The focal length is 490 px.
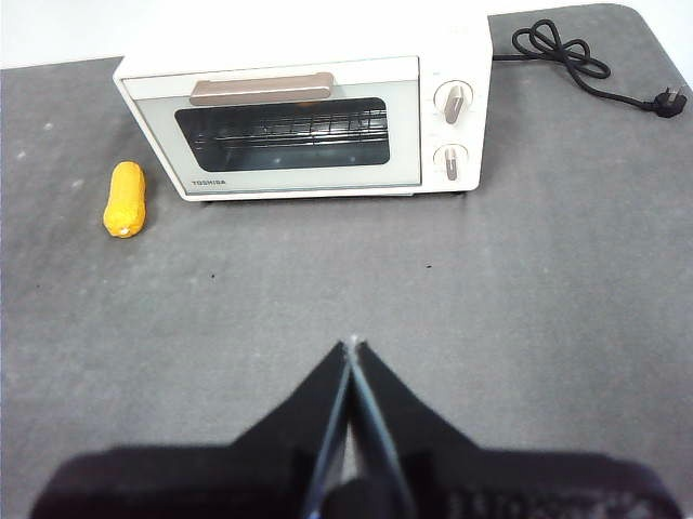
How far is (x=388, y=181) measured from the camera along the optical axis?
0.560 m

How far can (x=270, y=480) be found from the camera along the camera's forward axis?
0.053 meters

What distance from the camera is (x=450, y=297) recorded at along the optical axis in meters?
0.510

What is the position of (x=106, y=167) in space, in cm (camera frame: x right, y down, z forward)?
(-35.2, -12.9, 69.6)

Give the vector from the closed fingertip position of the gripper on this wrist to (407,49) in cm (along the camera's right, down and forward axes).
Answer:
(4.7, -21.1, 30.1)

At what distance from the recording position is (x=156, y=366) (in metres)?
0.498

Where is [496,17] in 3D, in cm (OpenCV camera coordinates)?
(23.8, -40.5, 82.6)

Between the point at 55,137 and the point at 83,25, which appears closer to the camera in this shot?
the point at 55,137

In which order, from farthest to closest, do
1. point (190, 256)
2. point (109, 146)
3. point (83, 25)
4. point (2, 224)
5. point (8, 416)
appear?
point (83, 25)
point (109, 146)
point (2, 224)
point (190, 256)
point (8, 416)

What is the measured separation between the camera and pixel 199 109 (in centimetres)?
49.9

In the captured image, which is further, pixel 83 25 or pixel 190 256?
pixel 83 25

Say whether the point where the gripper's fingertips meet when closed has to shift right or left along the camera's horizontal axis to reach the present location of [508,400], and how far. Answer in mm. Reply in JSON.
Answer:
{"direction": "right", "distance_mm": 138}

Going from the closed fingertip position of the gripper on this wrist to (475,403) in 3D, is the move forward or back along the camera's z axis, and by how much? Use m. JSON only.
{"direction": "forward", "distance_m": 0.307}

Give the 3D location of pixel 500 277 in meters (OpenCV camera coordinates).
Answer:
(0.155, 0.021, 0.519)

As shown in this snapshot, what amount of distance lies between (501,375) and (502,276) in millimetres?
113

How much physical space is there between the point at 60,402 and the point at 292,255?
0.276 metres

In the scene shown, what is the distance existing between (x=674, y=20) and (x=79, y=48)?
3.328 ft

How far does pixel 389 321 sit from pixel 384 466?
0.419 meters

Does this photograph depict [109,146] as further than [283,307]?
Yes

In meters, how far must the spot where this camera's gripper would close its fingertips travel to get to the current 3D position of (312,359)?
0.361

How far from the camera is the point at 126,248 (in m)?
0.598

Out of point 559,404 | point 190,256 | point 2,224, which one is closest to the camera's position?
point 559,404

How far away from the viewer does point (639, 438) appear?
40.9 centimetres

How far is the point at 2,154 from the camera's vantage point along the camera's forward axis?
0.742 m

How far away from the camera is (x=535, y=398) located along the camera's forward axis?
43.8 cm

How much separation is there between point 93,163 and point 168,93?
292mm
